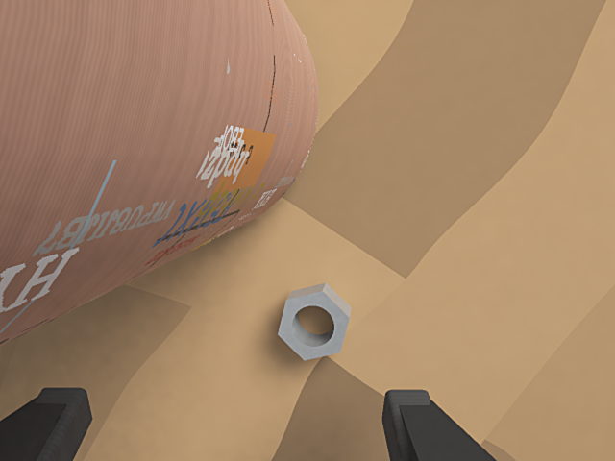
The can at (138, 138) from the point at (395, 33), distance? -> Roughly 9.7 centimetres
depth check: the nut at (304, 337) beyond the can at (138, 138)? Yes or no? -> Yes
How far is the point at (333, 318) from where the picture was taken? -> Roughly 11.9 centimetres
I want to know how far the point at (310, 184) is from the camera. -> Roughly 12.3 centimetres
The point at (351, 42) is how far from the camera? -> Roughly 11.7 centimetres
